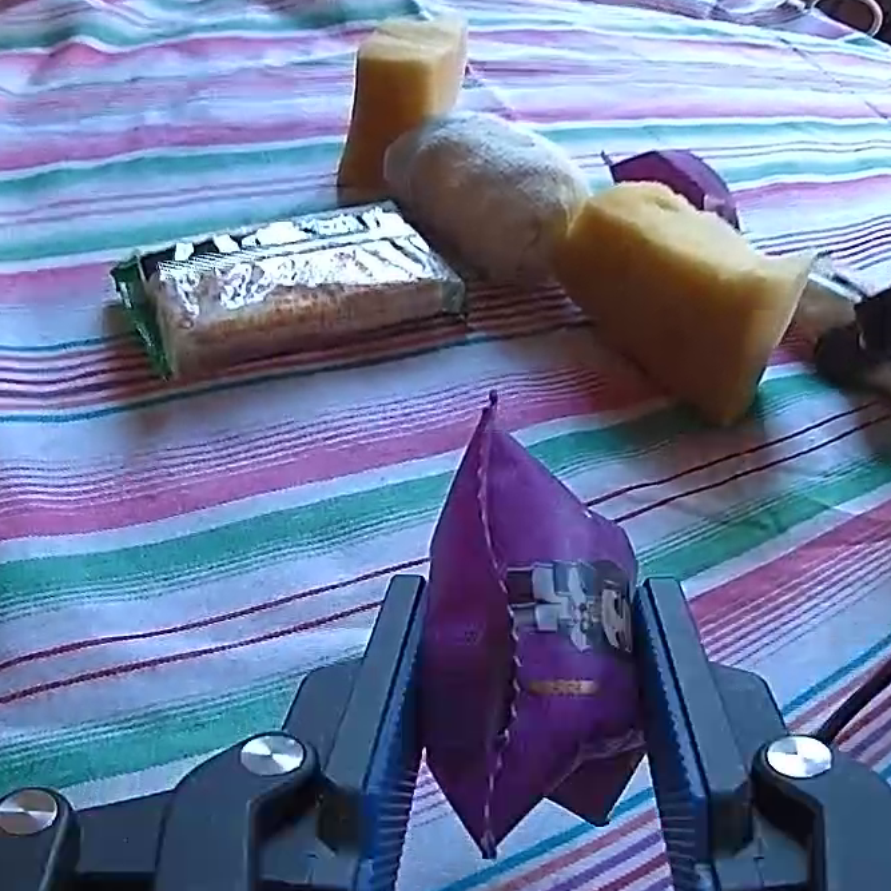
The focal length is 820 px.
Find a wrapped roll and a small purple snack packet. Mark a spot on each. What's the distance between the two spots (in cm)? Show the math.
Wrapped roll: pixel (492, 191), depth ≈ 27.9 cm
Small purple snack packet: pixel (518, 559), depth ≈ 10.2 cm
Offset in the image plane ≈ 8.9 cm
Depth offset = 27.9 − 10.2 = 17.7 cm
Straight-line distance = √(offset in the image plane² + depth offset²) = √(8.9² + 17.7²) = 19.8 cm
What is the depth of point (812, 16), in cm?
75.2
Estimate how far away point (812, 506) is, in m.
0.250
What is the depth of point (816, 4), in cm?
108.6
